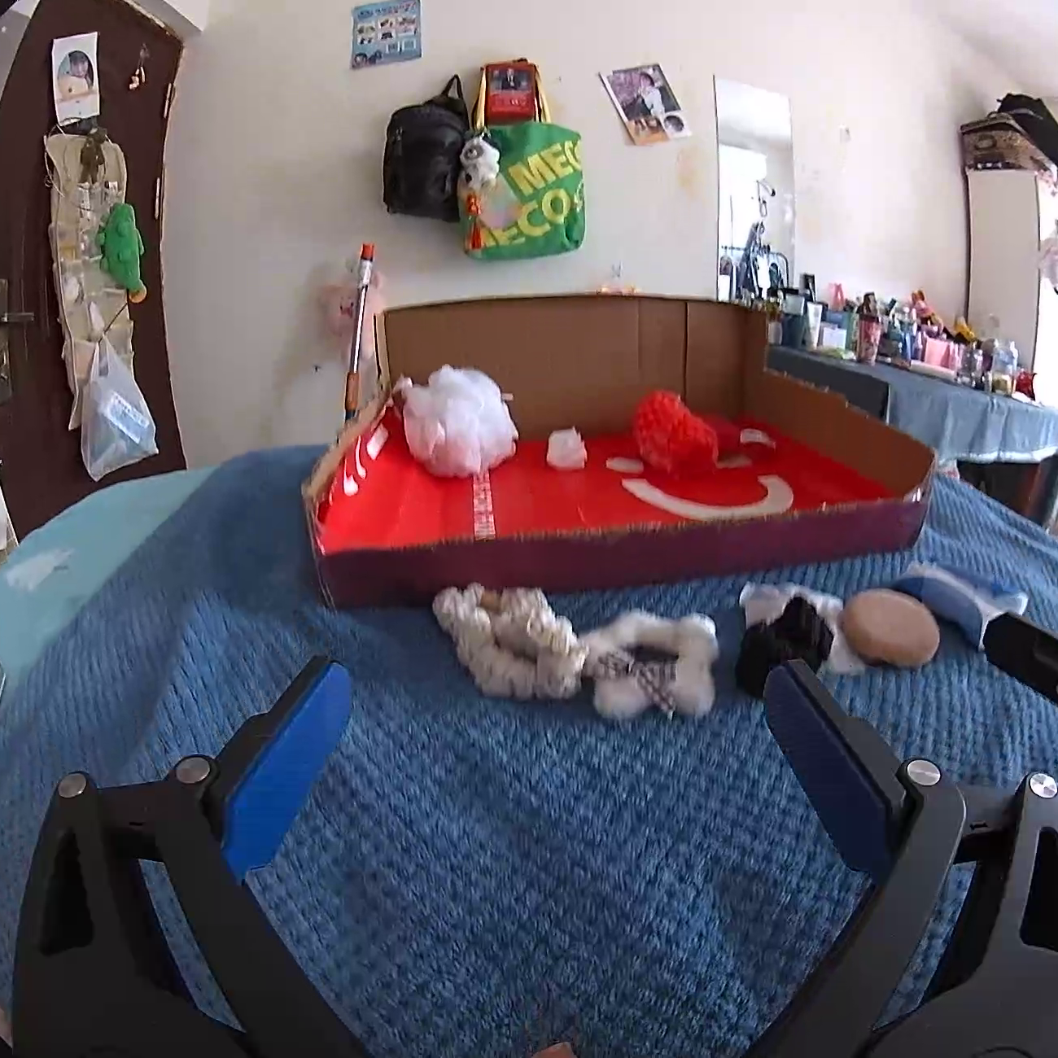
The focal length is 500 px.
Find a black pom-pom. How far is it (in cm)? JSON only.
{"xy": [796, 633], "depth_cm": 17.5}
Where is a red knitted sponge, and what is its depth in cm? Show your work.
Position in the image: (674, 439)
Opposite edges: (638, 407), (707, 471)
Size in the image = sqrt((707 - 638)^2 + (471 - 407)^2) = 94 px
Physical size: about 7.7 cm
Depth = focal length * physical size / size in the image = 500 * 7.7 / 94 = 41.0 cm
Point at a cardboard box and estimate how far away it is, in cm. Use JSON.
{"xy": [548, 541], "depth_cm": 21.9}
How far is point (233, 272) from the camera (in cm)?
112.1
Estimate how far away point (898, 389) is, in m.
0.88
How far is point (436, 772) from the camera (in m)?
0.15
